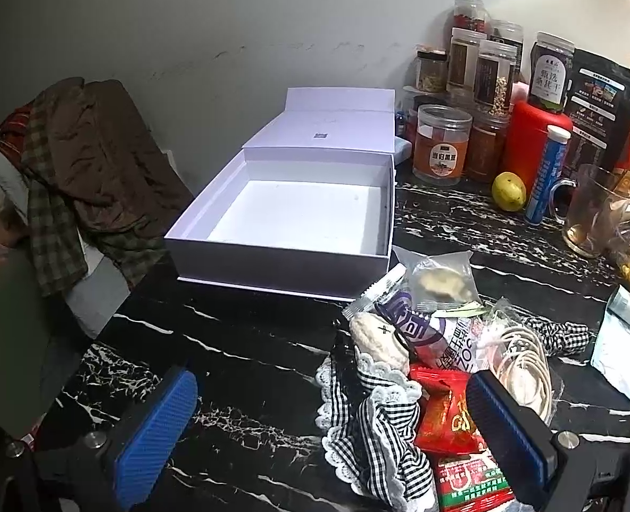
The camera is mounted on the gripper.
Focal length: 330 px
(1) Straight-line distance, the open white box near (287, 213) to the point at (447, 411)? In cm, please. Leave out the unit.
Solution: 31.3
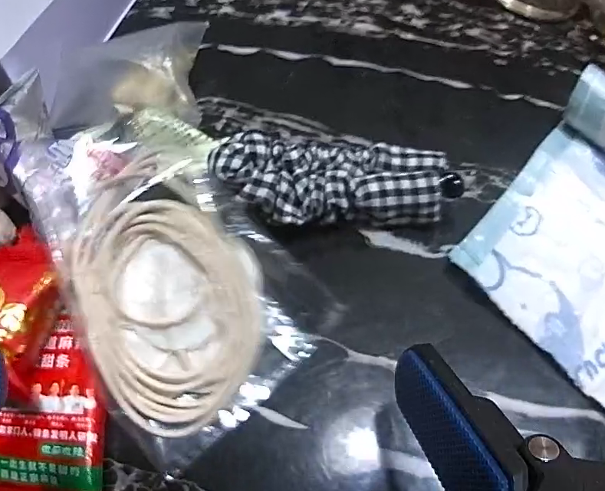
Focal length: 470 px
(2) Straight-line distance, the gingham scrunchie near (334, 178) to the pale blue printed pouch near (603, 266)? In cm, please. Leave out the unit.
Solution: 12.0
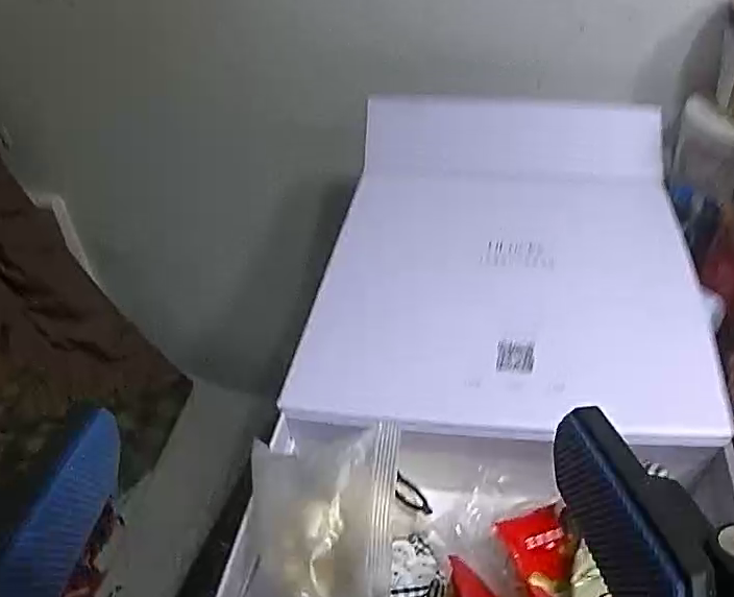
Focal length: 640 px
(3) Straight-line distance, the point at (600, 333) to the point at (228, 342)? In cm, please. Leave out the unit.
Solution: 57.5
